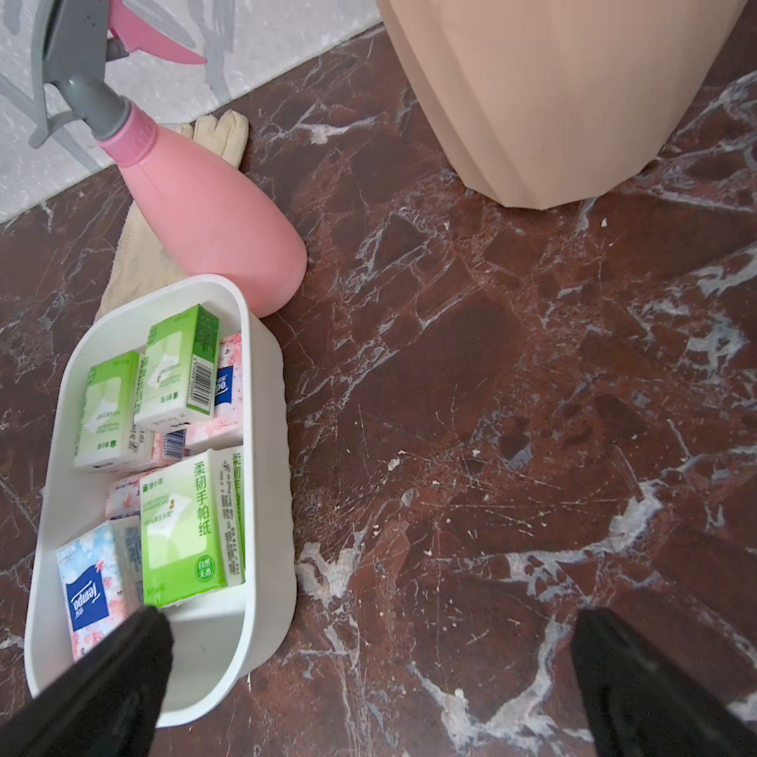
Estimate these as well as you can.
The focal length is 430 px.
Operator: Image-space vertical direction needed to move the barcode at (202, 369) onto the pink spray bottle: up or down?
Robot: up
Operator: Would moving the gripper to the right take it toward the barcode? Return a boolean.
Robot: false
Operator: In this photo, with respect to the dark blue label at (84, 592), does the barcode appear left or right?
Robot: right
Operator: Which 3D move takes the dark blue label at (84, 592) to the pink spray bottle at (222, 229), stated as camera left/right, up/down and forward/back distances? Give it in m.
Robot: right: 0.077 m / up: 0.214 m / forward: 0.023 m
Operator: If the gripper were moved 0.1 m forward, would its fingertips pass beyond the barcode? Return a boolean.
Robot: false
